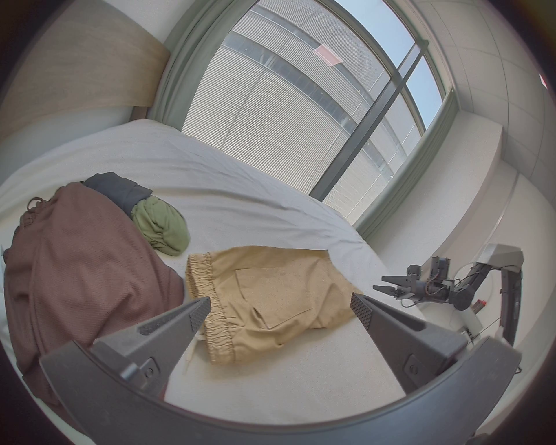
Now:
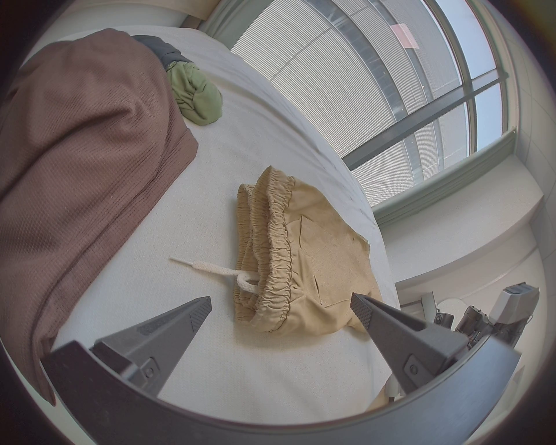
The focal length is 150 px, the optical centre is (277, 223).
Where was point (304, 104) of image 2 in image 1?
[260, 160]
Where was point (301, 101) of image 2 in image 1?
[256, 158]
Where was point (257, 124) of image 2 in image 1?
[221, 222]
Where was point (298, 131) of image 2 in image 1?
[260, 201]
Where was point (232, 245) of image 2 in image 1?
hidden
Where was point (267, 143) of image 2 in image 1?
[234, 239]
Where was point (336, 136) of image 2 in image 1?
[298, 177]
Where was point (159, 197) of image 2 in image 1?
hidden
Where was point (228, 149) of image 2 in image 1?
hidden
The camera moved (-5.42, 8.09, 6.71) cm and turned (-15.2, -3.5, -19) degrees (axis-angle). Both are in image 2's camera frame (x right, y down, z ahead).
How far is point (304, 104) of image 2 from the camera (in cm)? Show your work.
Match in image 1: (260, 160)
Lens distortion: too large to triangulate
Depth ≈ 96.9 cm
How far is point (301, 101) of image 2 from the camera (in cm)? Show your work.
Match in image 1: (256, 158)
Lens distortion: too large to triangulate
Depth ≈ 94.6 cm
